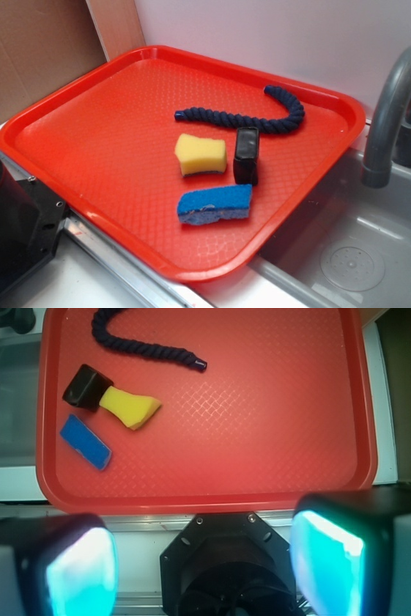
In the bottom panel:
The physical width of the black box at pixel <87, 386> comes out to 4 cm.
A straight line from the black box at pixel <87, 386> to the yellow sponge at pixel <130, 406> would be 5 cm long.
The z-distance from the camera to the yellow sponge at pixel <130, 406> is 27 cm.
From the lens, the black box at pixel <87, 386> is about 26 cm away.
